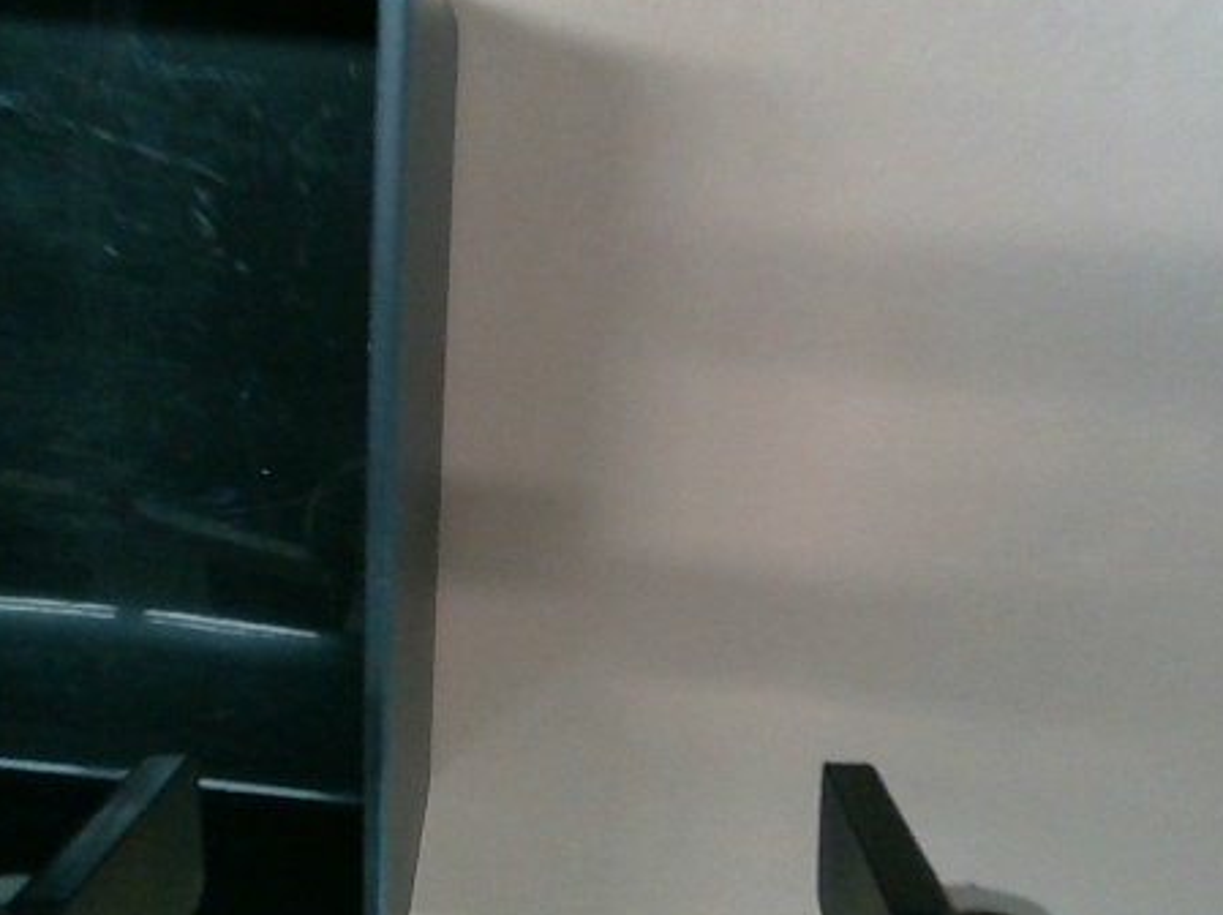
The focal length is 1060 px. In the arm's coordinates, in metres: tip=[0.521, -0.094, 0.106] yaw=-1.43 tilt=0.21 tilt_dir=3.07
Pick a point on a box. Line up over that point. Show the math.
Box: at (83, 140)
Where the gripper would land: (561, 500)
Offset right in the image ≈ -0.107 m
Offset up in the image ≈ 0.091 m
Image right, in the arm's axes = (cos(yaw), sin(yaw)) = (cos(-1.43), sin(-1.43)) = (0.140, -0.990)
Image up, in the arm's axes = (-sin(yaw), cos(yaw)) = (0.990, 0.140)
Move = offset right · image right + offset up · image up = -0.107 · (0.140, -0.990) + 0.091 · (0.990, 0.140) = (0.075, 0.119) m
Target = tip + move = (0.521, -0.094) + (0.075, 0.119) = (0.596, 0.025) m
Length of the move = √(0.075² + 0.119²) = 0.141 m
Lined up to begin with (within 0.02 m)? 0.141 ≥ 0.02, so no
